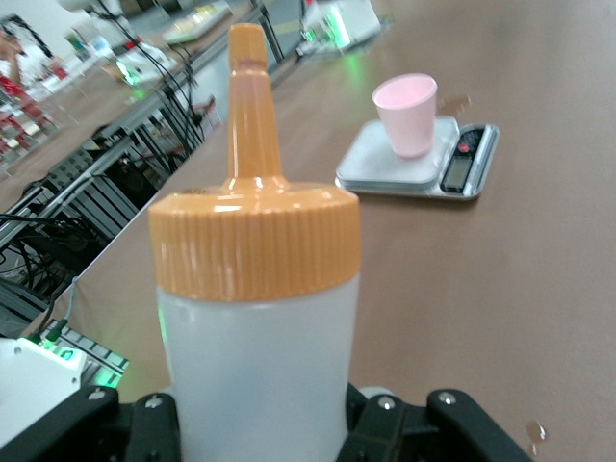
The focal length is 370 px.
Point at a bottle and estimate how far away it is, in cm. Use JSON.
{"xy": [257, 254], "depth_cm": 7.0}
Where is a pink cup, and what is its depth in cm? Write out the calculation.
Location: (405, 100)
Edge pixels: (404, 75), (404, 156)
Apparent span = 156 - 75 = 81 px
Actual span ≈ 10.3 cm
Depth = focal length × actual span / apparent span = 370 × 10.3 / 81 = 47.0 cm
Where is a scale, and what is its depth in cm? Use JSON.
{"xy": [452, 172], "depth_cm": 48.0}
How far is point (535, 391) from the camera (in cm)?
30.3
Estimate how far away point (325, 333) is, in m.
0.082
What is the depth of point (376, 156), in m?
0.534
